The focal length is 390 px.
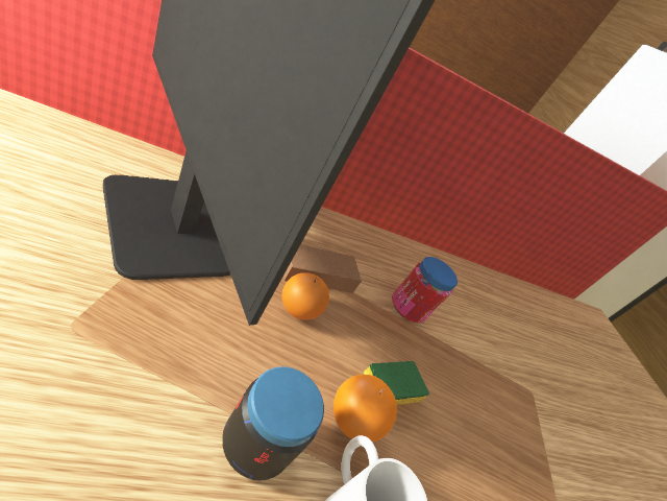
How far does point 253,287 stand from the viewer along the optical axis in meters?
0.36

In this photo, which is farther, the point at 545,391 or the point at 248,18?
the point at 545,391

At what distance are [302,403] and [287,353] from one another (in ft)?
0.52

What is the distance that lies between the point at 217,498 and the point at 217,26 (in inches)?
19.70

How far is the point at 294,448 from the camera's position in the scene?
373 millimetres

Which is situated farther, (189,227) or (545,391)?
(545,391)

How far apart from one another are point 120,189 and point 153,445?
1.298ft

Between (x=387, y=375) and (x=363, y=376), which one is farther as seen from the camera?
(x=387, y=375)

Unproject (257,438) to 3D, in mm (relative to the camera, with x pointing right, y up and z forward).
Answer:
(-71, -176, 365)

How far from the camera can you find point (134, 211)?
594mm

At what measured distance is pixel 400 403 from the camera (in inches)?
22.26

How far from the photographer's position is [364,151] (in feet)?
2.90

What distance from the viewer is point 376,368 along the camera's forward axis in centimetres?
56.5

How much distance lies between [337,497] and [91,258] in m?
0.42

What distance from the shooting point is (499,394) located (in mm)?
686

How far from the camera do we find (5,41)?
2.304 ft

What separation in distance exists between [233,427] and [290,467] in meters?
0.10

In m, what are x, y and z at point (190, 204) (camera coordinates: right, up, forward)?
(-0.209, 0.068, 0.569)

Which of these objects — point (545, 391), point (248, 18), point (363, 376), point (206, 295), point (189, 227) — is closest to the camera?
point (248, 18)

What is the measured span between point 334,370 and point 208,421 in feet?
0.62

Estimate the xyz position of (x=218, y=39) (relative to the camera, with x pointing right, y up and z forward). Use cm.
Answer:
(-12.9, 23.6, 43.7)

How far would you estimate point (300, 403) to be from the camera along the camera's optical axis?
1.280 ft

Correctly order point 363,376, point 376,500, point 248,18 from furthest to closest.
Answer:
point 363,376
point 376,500
point 248,18
